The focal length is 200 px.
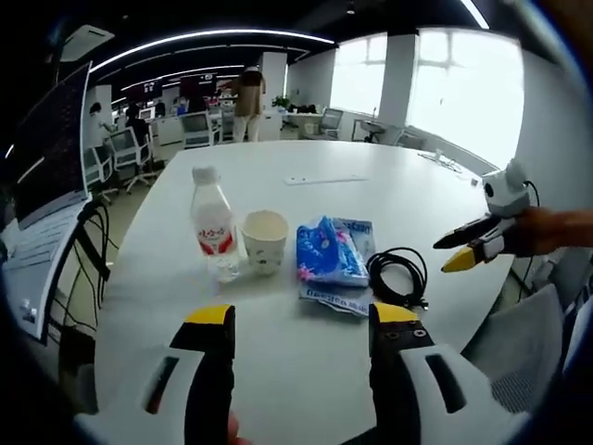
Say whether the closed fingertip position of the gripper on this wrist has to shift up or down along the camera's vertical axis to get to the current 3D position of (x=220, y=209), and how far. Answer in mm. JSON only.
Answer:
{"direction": "up", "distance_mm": 63}

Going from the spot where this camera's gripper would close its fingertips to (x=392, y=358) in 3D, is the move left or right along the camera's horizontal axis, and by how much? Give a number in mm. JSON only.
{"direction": "right", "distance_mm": 39}

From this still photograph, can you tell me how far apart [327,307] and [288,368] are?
4.02 inches

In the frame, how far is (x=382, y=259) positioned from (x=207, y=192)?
0.284 metres

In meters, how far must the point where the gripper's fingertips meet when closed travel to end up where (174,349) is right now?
0.085

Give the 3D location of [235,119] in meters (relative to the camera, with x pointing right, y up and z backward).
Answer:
(-0.893, 1.357, -2.255)

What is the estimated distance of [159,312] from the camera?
0.657ft

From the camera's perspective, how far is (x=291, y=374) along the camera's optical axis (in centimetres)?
16.9

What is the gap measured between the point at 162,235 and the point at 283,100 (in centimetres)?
365.7

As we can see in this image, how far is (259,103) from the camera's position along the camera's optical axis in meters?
2.191

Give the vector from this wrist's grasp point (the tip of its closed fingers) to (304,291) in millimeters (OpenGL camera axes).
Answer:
(5, -41, -120)

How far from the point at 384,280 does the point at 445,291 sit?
0.419 feet

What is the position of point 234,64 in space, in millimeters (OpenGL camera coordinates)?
(-2218, 5110, -4594)

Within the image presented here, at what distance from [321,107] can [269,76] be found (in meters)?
2.600

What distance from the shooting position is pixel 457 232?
0.251 meters

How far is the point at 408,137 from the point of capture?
2.131 metres

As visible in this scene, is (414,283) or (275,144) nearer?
(414,283)

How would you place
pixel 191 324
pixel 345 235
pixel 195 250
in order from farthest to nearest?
pixel 345 235 → pixel 195 250 → pixel 191 324

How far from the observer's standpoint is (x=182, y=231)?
13.81 inches

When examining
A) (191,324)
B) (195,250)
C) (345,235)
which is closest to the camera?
(191,324)

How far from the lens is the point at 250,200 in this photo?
46.9 centimetres

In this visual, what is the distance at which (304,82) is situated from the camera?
200.44 inches

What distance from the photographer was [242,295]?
25.3cm

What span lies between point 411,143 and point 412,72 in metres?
1.187

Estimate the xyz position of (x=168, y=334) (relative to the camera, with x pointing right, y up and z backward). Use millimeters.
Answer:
(-176, -148, -179)

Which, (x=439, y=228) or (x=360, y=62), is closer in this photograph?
(x=439, y=228)

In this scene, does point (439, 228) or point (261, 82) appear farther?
point (261, 82)
